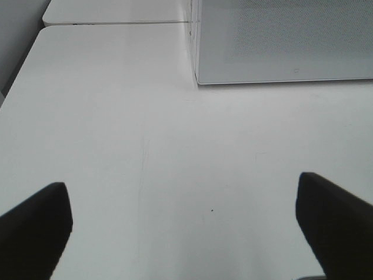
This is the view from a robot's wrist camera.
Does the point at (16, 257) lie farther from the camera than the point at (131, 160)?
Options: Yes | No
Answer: No
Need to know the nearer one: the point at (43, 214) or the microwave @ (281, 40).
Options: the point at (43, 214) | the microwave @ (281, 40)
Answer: the point at (43, 214)
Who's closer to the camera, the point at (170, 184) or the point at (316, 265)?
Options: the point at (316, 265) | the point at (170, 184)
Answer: the point at (316, 265)
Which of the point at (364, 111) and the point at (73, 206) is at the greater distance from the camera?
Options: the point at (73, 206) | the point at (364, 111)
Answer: the point at (364, 111)
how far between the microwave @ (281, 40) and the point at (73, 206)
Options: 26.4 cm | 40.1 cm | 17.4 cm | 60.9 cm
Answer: 40.1 cm
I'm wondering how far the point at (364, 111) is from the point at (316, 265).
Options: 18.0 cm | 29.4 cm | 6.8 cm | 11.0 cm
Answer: 29.4 cm
